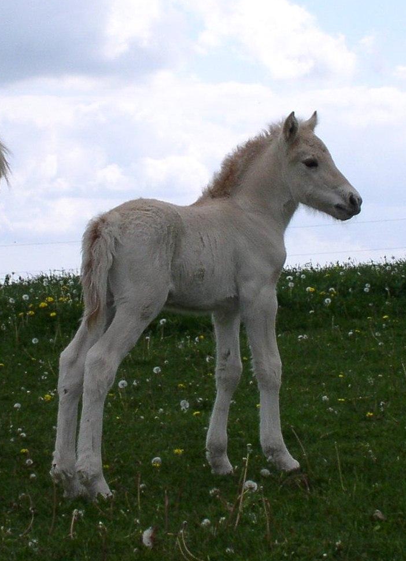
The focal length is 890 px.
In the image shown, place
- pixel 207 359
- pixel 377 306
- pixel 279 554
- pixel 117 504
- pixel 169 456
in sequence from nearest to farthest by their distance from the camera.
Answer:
pixel 279 554 < pixel 117 504 < pixel 169 456 < pixel 207 359 < pixel 377 306

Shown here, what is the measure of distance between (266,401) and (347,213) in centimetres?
180

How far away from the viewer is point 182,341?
11.6 metres

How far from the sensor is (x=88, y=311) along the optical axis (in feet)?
21.1

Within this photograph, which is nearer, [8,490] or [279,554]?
[279,554]

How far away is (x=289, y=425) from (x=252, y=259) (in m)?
1.92

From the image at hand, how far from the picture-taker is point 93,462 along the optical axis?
6198 millimetres

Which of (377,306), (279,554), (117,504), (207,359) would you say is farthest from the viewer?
(377,306)

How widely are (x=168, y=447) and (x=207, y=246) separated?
2.04 metres

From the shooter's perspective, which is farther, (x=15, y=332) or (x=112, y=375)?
(x=15, y=332)

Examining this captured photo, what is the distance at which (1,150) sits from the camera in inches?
296

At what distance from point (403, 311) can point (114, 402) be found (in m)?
5.12

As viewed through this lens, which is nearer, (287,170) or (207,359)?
(287,170)

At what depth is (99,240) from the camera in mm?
6420

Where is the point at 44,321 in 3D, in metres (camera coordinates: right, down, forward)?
(-2.16, 0.56, 12.17)

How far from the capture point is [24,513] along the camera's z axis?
621 centimetres

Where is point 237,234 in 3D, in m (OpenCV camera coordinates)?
(0.28, -0.37, 7.27)

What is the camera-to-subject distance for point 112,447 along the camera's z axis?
26.0 ft

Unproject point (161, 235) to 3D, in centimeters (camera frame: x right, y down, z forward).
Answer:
(-31, -34, 661)

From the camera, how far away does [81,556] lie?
529 centimetres

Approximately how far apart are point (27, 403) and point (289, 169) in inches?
150

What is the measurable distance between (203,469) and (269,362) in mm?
1040

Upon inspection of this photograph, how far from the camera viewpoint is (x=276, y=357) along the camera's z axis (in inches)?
287
